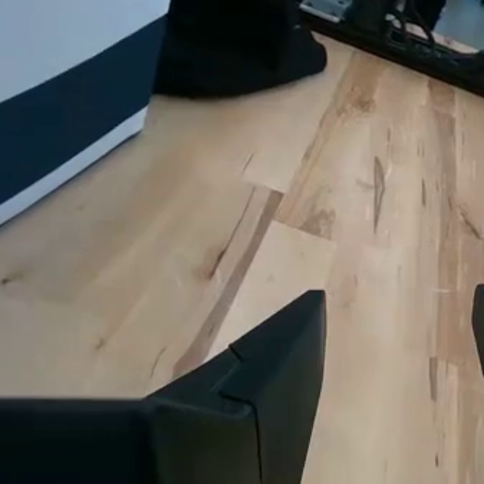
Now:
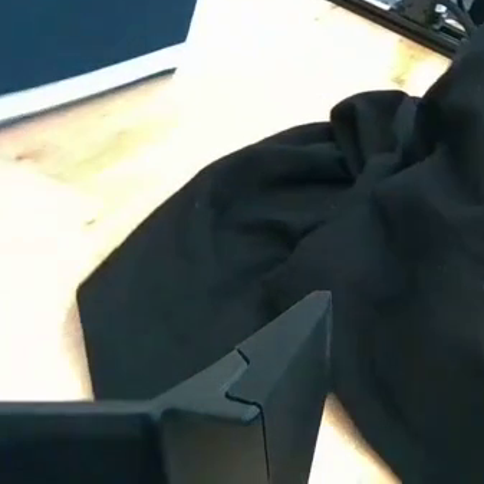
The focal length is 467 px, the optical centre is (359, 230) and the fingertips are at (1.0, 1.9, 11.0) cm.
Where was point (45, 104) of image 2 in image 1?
[21, 207]
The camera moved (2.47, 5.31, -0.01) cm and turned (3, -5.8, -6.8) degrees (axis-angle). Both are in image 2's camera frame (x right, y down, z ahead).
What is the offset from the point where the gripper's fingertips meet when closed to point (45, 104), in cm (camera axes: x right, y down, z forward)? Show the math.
Same point in image 1: (21, 207)
Lens distortion: small
With the camera's turn undone = (21, 207) rotated by (-3, 5.8, 6.8) degrees = (92, 198)
Parallax in y = 198 - 104 = 94 px
Pixels from centre = 198 - 230 = -32 px
Depth = (focal length * move down - pixels from centre * move ahead) / parallax = (467 * 5.31 - (-32) * (-0.01)) / 94 = (2479.77 - 0.32) / 94 = 2479.45 / 94 = 26.4 cm
Right of the camera ~ -18.0 cm
Down from the camera ~ -7.2 cm
Offset = (right, down, depth) - fingertips = (-18.0, -7.2, 26.4) - (1.0, 1.9, 11.0) = (-19.0, -9.1, 15.4) cm
Between the fingers? no
